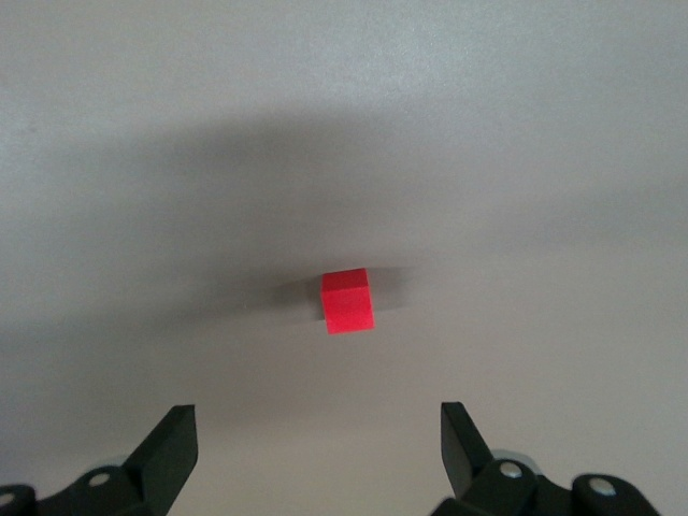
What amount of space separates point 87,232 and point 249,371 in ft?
0.556

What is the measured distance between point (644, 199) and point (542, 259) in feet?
0.280

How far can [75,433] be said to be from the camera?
38.0 centimetres

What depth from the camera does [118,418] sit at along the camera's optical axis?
0.375 metres

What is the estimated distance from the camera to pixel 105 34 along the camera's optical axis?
0.876 ft

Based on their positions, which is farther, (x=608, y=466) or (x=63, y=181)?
(x=608, y=466)

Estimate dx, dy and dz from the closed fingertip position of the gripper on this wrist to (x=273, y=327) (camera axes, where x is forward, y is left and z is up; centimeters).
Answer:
(18.2, 5.0, 0.4)

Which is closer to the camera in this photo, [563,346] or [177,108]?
[177,108]

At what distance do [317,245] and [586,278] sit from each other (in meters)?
0.218

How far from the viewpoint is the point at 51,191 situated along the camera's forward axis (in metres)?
0.302

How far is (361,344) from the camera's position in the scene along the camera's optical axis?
0.352 meters

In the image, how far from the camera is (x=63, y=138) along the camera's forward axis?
0.289 meters

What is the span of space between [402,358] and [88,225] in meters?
0.271

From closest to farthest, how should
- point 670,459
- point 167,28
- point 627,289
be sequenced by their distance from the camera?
point 167,28 < point 627,289 < point 670,459

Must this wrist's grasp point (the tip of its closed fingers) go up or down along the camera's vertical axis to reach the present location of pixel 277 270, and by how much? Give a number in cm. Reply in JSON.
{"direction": "up", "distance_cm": 5.1}

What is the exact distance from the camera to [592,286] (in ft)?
1.105

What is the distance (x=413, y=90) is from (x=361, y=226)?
102 mm

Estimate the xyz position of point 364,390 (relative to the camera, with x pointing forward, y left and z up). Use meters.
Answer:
(0.370, -0.016, -0.117)

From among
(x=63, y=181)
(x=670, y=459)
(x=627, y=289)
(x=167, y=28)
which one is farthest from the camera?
(x=670, y=459)

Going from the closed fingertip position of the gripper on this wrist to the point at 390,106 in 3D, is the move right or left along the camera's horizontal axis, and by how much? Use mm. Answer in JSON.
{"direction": "right", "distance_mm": 41}

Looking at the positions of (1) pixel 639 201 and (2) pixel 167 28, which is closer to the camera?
(2) pixel 167 28

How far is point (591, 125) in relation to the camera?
292 millimetres

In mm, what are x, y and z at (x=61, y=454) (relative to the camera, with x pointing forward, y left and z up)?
(389, 269, -184)

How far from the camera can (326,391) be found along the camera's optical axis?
0.369 meters

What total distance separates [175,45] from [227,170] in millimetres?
85

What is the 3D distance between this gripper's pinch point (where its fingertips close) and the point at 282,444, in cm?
25.8

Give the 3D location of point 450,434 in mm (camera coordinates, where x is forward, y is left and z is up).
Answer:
(134, -34, -56)
